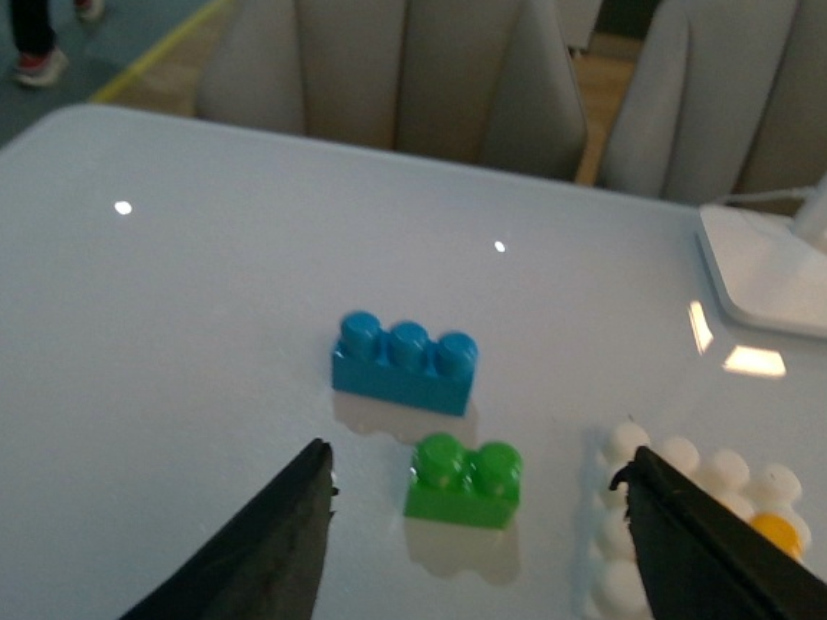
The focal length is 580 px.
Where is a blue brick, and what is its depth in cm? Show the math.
Location: (396, 366)
Opposite edges: (333, 346), (472, 377)
Size in pixels = √((472 − 333)² + (377 − 346)²) = 142 px
Real size ≈ 9.3 cm
Depth = focal length × real size ÷ size in pixels = 580 × 9.3 ÷ 142 = 38.0 cm
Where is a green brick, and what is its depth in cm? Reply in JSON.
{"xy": [460, 485], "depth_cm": 31.8}
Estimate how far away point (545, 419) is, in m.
0.411
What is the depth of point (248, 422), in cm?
38.6
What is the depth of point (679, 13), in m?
0.643
